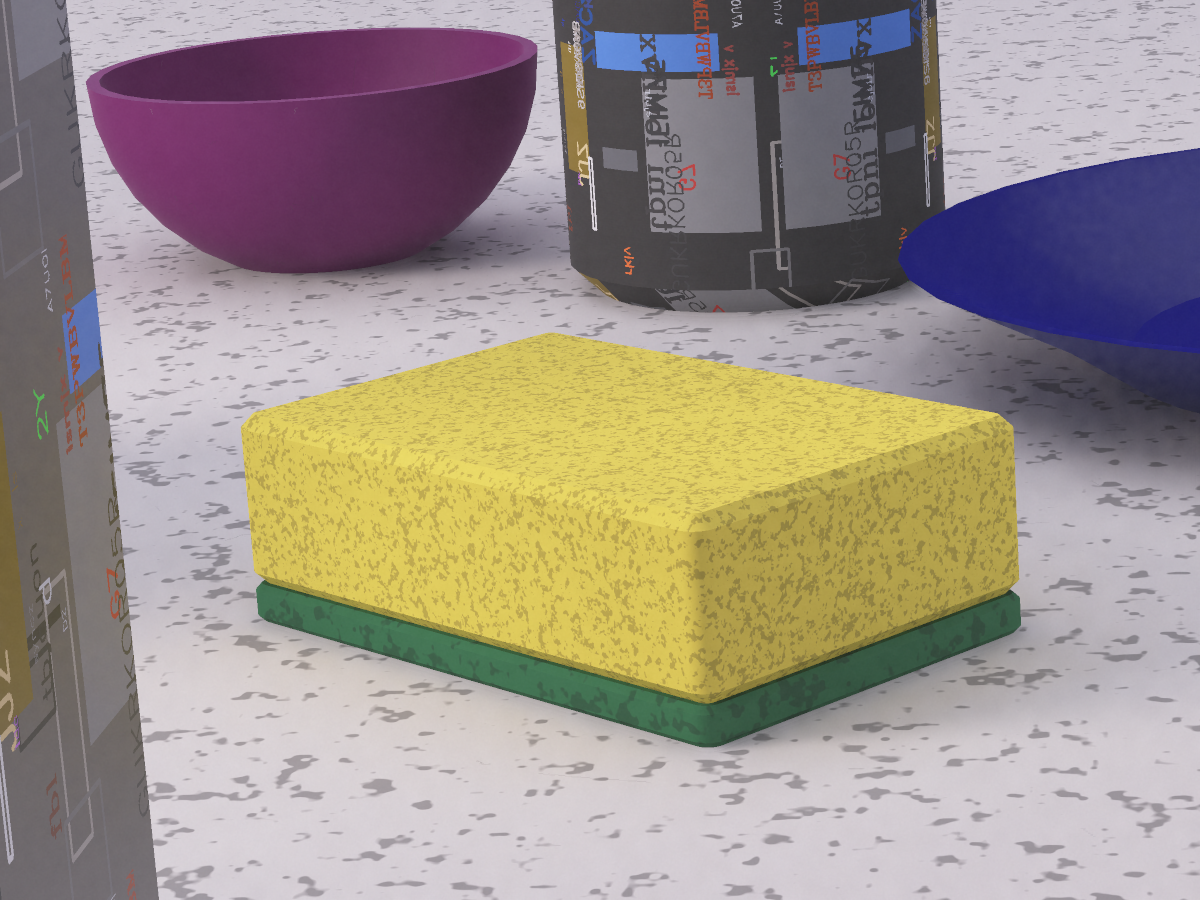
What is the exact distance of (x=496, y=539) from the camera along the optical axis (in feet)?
1.722

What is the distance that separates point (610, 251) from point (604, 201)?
10mm

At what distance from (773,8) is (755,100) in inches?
0.74

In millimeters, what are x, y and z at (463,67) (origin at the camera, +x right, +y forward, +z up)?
(-32, 869, 90)

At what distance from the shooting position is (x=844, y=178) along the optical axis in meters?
0.748

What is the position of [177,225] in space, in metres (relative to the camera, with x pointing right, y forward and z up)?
(-0.093, 0.819, 0.050)

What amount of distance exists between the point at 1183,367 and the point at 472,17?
0.607 m

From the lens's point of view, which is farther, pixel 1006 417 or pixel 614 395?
pixel 1006 417

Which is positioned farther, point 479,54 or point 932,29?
point 479,54

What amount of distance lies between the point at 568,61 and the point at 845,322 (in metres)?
0.081

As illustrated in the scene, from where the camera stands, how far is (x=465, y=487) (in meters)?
0.527

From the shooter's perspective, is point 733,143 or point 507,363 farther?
point 733,143

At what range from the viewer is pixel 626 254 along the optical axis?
76.0 cm

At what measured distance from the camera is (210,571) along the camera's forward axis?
60.2cm

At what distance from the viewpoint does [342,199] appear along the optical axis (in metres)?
0.798

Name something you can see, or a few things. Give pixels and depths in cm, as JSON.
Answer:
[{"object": "sponge", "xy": [637, 531], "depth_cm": 50.2}]

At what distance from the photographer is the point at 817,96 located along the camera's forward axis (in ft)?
2.435

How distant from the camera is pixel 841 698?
51.9cm
